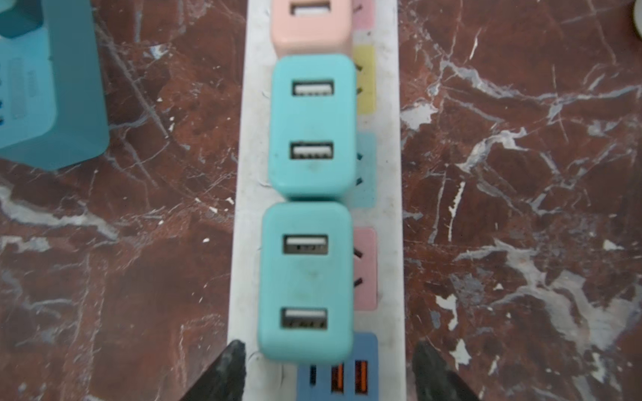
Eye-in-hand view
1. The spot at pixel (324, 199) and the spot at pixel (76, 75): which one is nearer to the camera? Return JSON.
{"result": "spot at pixel (324, 199)"}
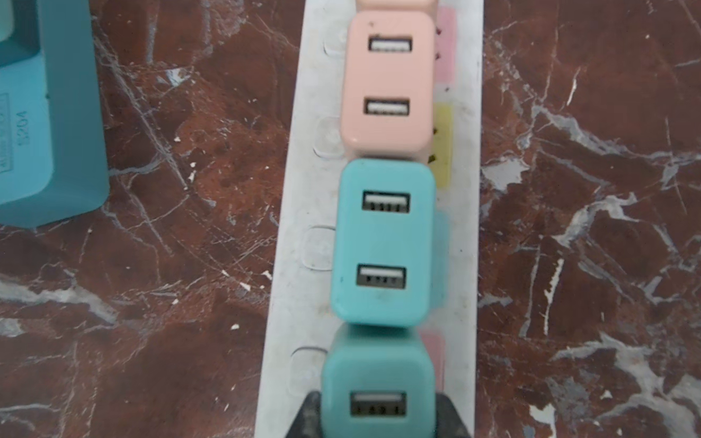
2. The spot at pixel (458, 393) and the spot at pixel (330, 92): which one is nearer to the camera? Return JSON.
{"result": "spot at pixel (458, 393)"}
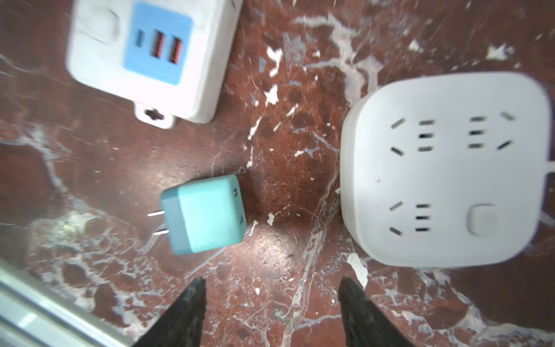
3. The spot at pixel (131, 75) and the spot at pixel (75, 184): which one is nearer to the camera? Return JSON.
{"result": "spot at pixel (131, 75)"}
